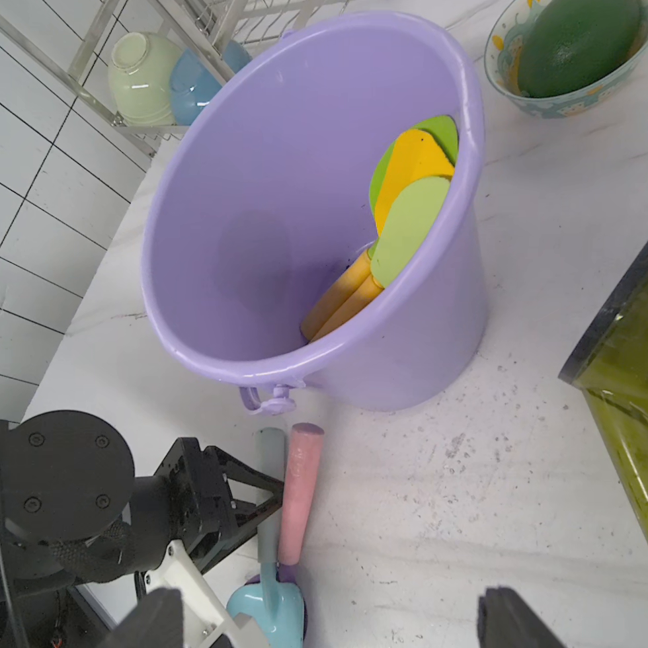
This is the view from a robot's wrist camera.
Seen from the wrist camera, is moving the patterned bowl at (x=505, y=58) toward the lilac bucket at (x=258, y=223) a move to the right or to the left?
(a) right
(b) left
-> (b) left
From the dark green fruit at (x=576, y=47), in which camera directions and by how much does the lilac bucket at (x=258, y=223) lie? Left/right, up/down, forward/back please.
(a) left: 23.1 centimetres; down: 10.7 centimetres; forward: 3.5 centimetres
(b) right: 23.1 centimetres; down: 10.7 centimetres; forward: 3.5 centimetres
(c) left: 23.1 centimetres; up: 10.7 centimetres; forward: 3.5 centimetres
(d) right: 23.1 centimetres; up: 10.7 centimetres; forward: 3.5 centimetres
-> (a) left: 23.1 centimetres; down: 10.7 centimetres; forward: 3.5 centimetres
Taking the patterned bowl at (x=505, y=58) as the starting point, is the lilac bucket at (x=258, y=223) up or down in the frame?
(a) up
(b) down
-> (b) down
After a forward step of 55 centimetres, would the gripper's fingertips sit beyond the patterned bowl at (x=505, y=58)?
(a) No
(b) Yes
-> (b) Yes
